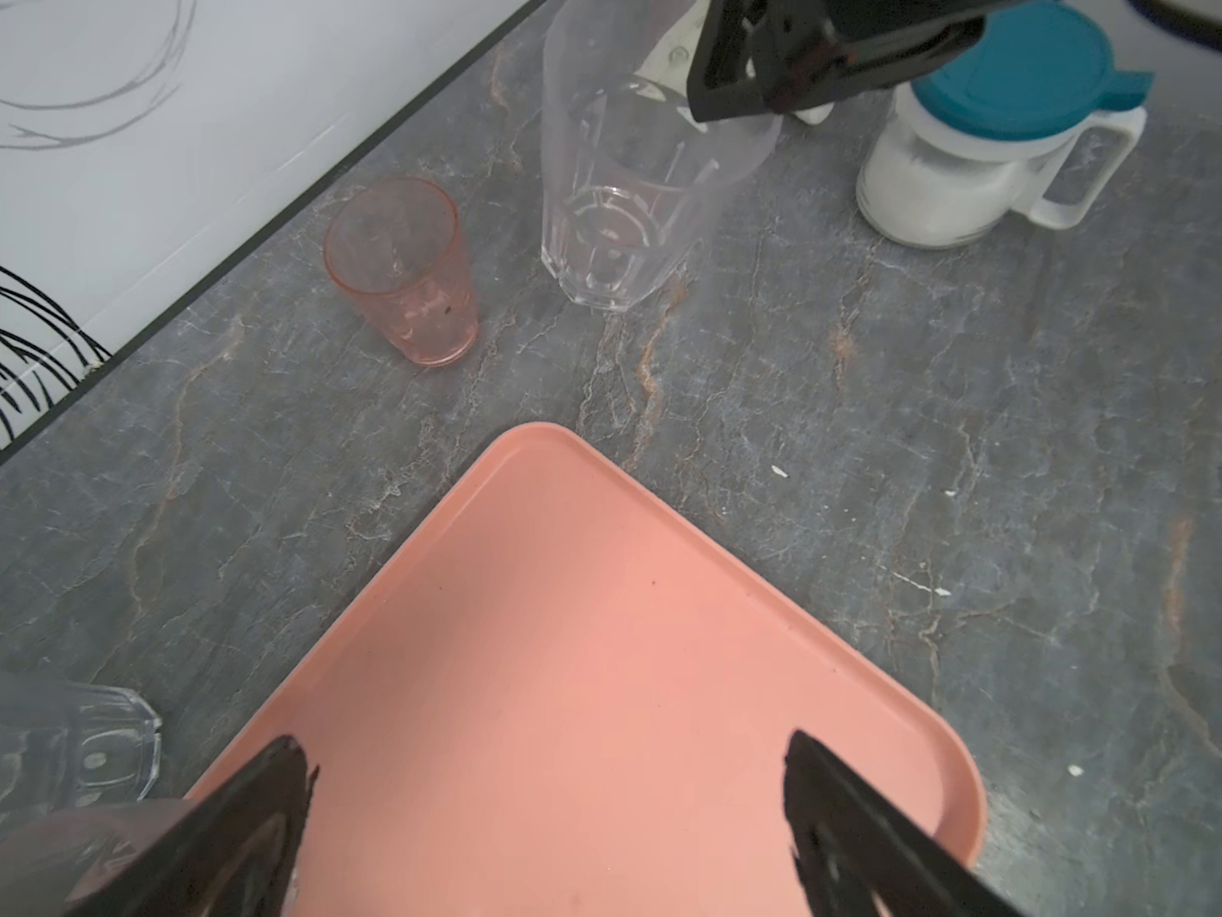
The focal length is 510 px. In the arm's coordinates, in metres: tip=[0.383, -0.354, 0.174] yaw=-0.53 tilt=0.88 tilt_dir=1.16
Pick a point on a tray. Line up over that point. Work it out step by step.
Tray: pixel (544, 708)
Going straight down, the gripper lands at: (590, 726)
Error right in the image ≈ -0.023 m
Error up in the image ≈ 0.007 m
Image right, in the arm's axes = (cos(yaw), sin(yaw)) = (cos(-0.53), sin(-0.53)) = (0.863, -0.506)
Image up, in the arm's axes = (-sin(yaw), cos(yaw)) = (0.506, 0.863)
Move = error right × image right + error up × image up = -0.023 × (0.863, -0.506) + 0.007 × (0.506, 0.863) = (-0.016, 0.018) m
Target = tip + move = (0.383, -0.354) + (-0.016, 0.018) = (0.367, -0.336) m
Distance to move = √((-0.016)² + 0.018²) = 0.024 m
Lined up to begin with (within 0.02 m)? 0.024 ≥ 0.02, so no
